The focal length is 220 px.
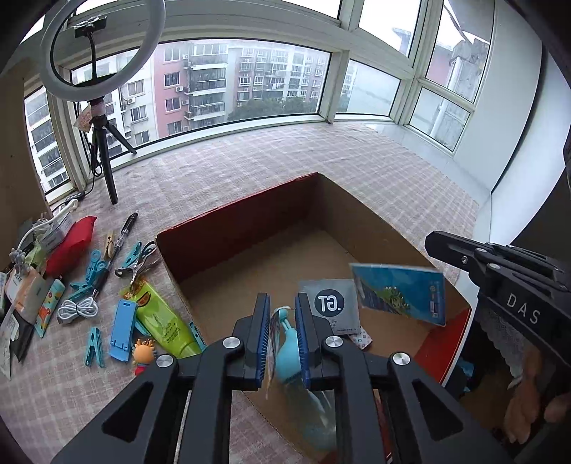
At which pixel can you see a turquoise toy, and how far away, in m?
[289, 357], 0.179 m

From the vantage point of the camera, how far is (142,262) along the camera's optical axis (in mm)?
258

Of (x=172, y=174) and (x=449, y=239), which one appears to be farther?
(x=172, y=174)

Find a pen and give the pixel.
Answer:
(125, 228)

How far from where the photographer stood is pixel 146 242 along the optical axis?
302 millimetres

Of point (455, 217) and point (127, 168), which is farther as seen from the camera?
point (455, 217)

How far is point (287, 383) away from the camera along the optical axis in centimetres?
17.0

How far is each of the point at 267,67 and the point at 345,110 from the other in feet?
1.634

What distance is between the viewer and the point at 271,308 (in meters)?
0.264

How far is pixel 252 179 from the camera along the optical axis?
1.450ft

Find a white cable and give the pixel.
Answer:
(77,309)

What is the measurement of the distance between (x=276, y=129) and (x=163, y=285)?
23.89 inches

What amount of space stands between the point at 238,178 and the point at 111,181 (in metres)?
0.275

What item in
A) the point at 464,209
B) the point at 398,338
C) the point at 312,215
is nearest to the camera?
the point at 398,338

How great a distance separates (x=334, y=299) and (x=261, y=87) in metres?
0.656

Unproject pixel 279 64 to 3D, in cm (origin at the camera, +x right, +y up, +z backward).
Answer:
(-0.7, 57.3, -53.7)

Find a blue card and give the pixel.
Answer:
(400, 293)

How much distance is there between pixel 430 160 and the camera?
2.575ft

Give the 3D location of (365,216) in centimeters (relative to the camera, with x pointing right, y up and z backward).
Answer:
(11.6, 3.6, -28.7)

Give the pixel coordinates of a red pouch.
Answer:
(71, 243)

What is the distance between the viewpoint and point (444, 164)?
0.815m

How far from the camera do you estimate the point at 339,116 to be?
84.5 centimetres

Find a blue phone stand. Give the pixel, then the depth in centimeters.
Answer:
(121, 330), 19.5 centimeters
